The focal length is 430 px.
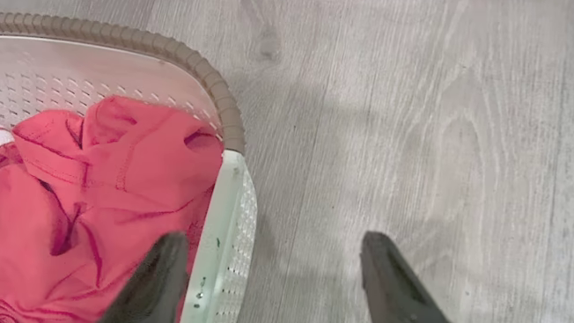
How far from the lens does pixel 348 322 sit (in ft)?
1.049

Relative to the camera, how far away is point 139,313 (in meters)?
0.080

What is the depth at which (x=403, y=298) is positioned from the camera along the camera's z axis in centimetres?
8.6

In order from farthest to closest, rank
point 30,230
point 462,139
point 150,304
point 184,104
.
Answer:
point 462,139
point 30,230
point 184,104
point 150,304

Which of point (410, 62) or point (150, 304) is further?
point (410, 62)

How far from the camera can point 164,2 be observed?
16.61 inches

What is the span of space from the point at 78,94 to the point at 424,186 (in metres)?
0.263

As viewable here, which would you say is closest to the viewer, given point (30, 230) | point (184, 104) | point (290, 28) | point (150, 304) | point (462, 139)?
point (150, 304)

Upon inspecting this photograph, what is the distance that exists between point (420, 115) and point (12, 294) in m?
0.329

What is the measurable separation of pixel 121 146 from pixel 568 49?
351mm

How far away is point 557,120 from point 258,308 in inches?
10.72

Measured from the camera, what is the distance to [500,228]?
32.4 centimetres

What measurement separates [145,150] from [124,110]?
4.4 centimetres

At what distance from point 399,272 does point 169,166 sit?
0.629ft

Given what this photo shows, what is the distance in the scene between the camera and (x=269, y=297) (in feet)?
1.086

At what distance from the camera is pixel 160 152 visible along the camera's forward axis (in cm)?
25.6

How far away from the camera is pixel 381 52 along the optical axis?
14.81 inches

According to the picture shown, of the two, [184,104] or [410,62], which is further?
[410,62]

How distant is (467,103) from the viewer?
13.97 inches

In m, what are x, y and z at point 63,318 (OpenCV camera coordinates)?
(-0.149, 0.104, 0.278)

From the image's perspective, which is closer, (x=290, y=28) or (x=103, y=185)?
(x=103, y=185)

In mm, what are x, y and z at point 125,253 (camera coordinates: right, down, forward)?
(-106, 61, 279)

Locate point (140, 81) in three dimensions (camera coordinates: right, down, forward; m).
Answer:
(-0.089, -0.049, 0.261)
